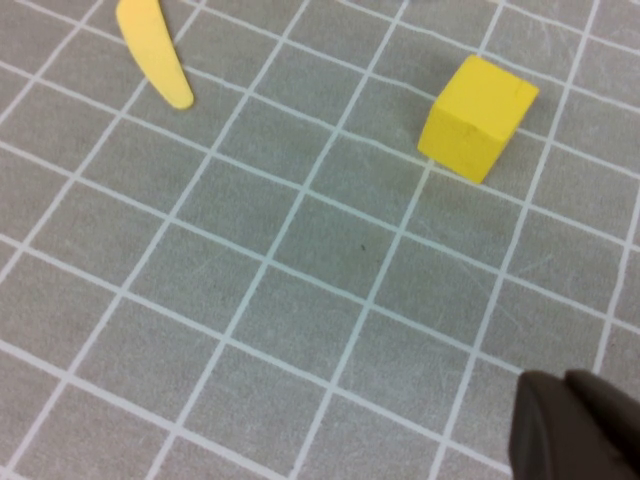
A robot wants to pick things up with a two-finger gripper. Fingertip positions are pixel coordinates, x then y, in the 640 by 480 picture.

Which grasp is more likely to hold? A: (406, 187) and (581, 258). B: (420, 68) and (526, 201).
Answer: B

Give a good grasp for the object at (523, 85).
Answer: [[416, 104], [525, 162]]

